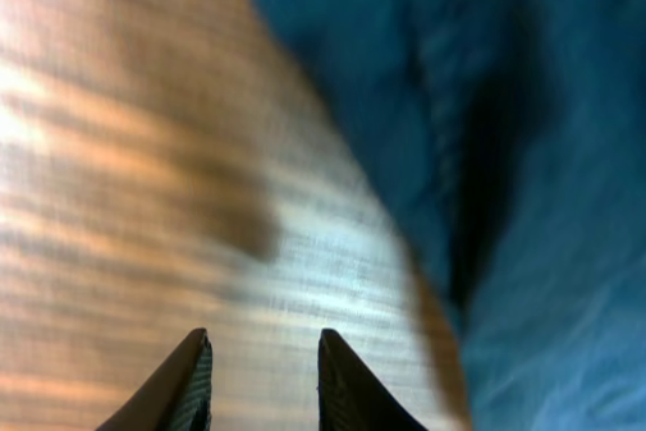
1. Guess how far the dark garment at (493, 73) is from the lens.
Approx. 3.5 inches.
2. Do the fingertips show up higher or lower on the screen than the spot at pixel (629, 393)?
Higher.
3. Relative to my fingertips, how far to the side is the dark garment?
2.0 inches to the right.
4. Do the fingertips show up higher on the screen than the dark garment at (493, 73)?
No.
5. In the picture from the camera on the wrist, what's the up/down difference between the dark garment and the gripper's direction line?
2.3 inches up.
